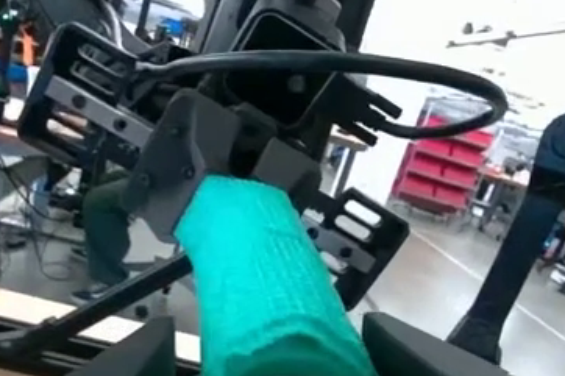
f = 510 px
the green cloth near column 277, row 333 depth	9 cm
